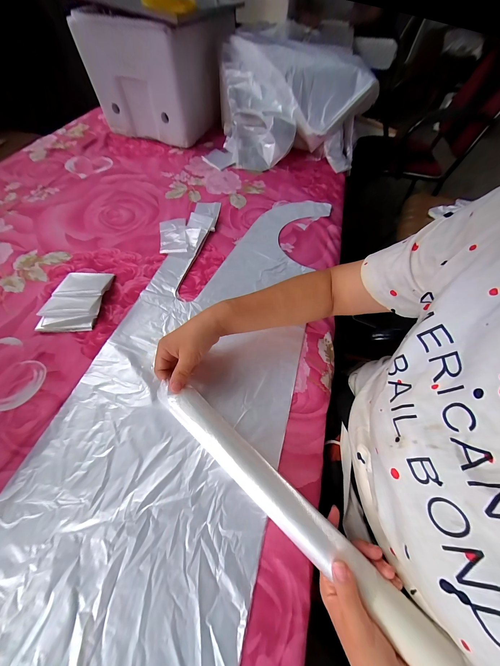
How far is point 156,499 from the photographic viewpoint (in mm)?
271

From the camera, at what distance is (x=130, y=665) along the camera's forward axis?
21.0cm

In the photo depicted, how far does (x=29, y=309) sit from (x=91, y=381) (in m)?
0.190

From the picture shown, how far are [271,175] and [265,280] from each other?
39.6 centimetres

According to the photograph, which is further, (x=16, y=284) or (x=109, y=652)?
(x=16, y=284)

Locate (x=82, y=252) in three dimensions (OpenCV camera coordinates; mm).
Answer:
(-346, -166, 466)

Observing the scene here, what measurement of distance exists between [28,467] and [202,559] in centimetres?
23.7

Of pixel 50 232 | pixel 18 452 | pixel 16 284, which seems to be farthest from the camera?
pixel 50 232

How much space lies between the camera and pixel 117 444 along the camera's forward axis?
0.299 m

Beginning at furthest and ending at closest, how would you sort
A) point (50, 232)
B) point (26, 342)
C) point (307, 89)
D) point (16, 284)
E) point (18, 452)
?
point (307, 89) → point (50, 232) → point (16, 284) → point (26, 342) → point (18, 452)

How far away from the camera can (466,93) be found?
3.664 ft

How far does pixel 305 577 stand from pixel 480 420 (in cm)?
24.7

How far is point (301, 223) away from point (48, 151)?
740mm

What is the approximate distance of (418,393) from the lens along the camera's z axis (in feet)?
0.680

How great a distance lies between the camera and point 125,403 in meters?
0.323

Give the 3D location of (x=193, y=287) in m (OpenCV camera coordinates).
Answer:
(-0.110, -0.088, 0.439)

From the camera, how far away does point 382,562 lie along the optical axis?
0.229 metres

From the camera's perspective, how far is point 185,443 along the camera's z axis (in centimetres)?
30.5

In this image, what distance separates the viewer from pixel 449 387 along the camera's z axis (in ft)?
0.622

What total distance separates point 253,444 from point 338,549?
0.436 feet

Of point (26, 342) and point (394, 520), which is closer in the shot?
point (394, 520)

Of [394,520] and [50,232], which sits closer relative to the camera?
[394,520]

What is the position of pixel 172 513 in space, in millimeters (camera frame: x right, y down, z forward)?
(-91, 212, 266)
